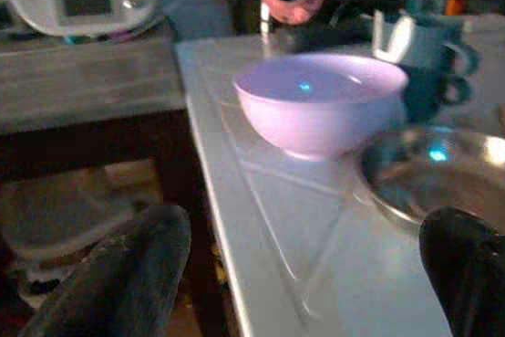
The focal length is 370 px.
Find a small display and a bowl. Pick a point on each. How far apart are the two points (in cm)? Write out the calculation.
Small display: at (94, 2), depth ≈ 73.6 cm
Bowl: at (331, 114), depth ≈ 26.8 cm
Difference in the image plane ≈ 53.1 cm
Depth difference = 73.6 - 26.8 = 46.8 cm
Distance = √(difference in the image plane² + depth difference²) = √(53.1² + 46.8²) = 70.8 cm
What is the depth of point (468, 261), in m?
0.078
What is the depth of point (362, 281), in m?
0.215
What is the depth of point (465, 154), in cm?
29.3
